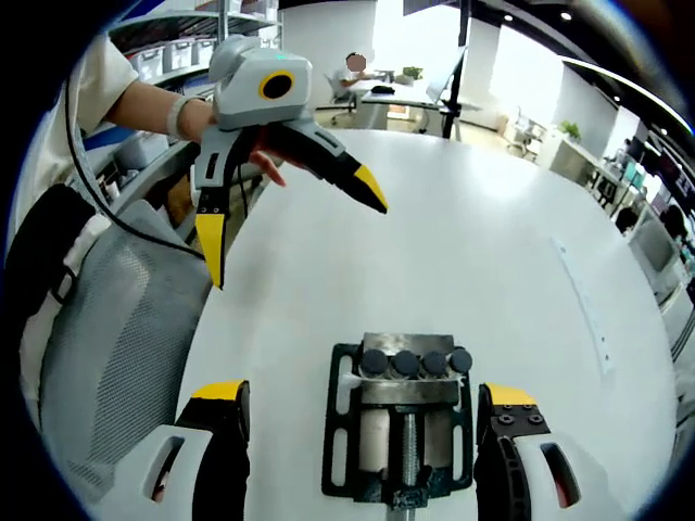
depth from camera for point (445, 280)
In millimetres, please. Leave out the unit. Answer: 273
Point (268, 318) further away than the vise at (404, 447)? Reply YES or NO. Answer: YES
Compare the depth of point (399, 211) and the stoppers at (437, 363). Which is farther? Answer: point (399, 211)
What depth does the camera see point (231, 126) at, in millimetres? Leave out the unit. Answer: 130
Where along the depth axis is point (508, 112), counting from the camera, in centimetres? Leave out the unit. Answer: 294
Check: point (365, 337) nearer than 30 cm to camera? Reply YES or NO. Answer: YES
